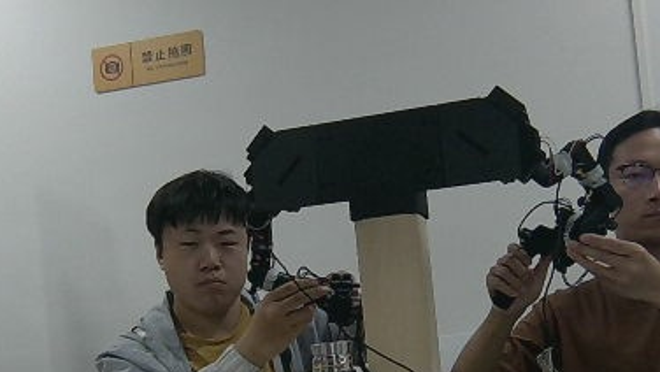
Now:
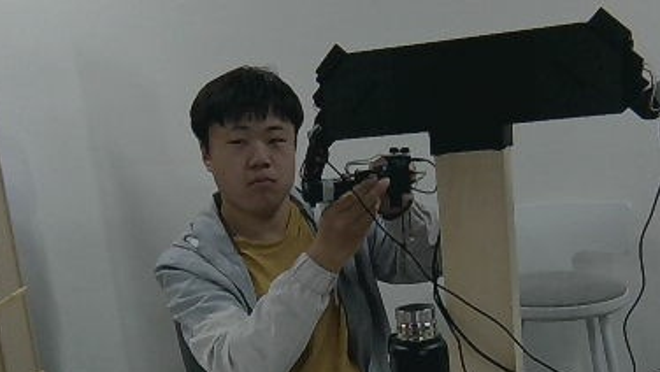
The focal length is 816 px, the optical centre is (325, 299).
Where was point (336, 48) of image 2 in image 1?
[264, 128]
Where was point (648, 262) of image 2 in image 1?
out of view
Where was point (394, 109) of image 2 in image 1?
[316, 180]
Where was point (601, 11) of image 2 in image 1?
[497, 88]
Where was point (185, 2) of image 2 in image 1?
[143, 147]
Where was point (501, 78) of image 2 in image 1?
[411, 148]
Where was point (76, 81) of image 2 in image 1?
[35, 219]
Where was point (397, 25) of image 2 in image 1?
hidden
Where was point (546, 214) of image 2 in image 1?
hidden
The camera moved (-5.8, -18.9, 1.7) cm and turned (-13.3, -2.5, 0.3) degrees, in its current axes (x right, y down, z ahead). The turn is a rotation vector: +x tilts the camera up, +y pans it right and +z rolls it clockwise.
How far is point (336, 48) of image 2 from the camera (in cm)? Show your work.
In image 1: (264, 128)
Lens distortion: small
Without the rotation = (264, 128) rotated by (13.3, 2.5, -0.3) degrees = (295, -83)
Disparity in y = -83 - 48 = -131 px
Pixels from centre = -83 - 299 = -382 px
Depth = (focal length × move down - pixels from centre × move ahead) / disparity = (816 × (-18.9) - (-382) × 1.7) / (-131) = (-15422.4 - (-649.4)) / (-131) = -14773 / (-131) = 112.8 cm
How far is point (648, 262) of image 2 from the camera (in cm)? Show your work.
In image 1: out of view, so can't triangulate
Depth ≈ 228.1 cm
